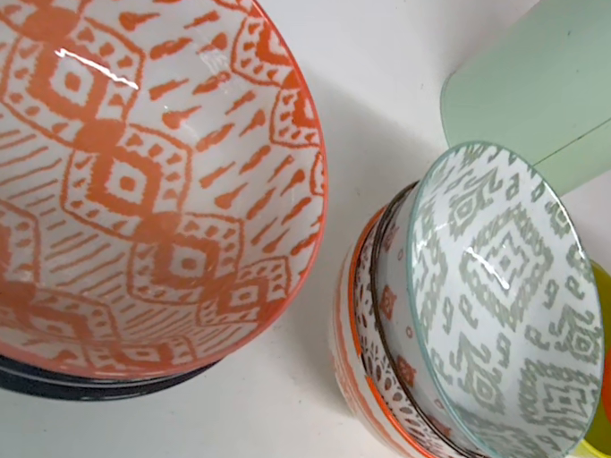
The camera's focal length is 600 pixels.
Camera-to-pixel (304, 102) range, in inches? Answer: Approx. 7.8in
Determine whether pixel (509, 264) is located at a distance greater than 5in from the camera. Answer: Yes
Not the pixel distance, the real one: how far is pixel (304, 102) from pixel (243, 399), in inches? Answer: Approx. 4.5in
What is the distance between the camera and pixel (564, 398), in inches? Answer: Approx. 9.1in
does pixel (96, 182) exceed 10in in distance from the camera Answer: No
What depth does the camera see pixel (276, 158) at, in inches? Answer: Approx. 8.1in
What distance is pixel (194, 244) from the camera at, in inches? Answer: Approx. 8.3in
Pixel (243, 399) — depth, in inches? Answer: Approx. 9.7in
